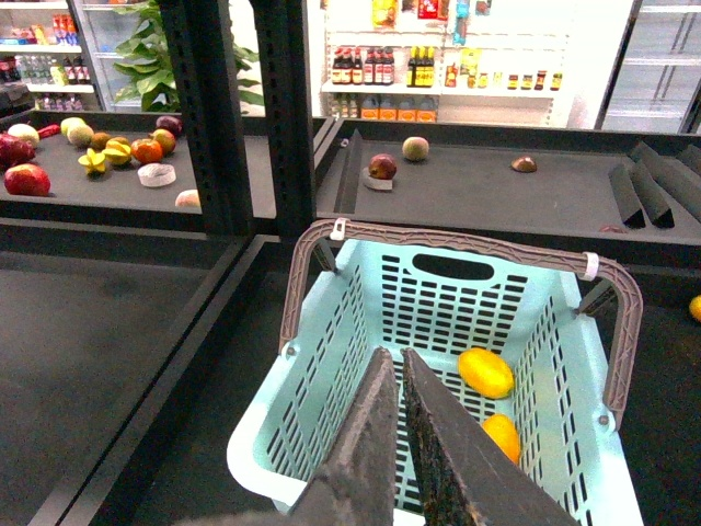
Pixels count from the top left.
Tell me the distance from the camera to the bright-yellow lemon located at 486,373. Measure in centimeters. The camera is 58.4 centimeters from the bright-yellow lemon located at 486,373.
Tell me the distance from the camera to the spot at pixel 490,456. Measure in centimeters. The spot at pixel 490,456 sits about 6.6 centimeters away.
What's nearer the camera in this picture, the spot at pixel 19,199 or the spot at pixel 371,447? It looks like the spot at pixel 371,447 is nearer.
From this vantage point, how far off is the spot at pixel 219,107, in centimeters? About 76.4 centimeters.
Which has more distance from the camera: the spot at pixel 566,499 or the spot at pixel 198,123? The spot at pixel 198,123 is farther.
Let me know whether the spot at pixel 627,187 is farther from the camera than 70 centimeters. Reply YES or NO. YES.
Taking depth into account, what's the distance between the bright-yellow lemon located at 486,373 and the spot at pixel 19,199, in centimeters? Somewhere around 108.5 centimeters.
